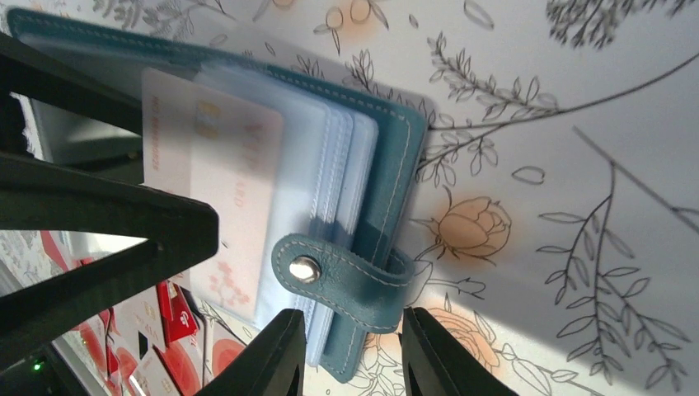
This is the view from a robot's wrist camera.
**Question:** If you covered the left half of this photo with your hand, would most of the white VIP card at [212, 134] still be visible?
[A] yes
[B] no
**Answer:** [B]

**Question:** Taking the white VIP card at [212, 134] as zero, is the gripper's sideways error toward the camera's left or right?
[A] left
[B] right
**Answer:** [B]

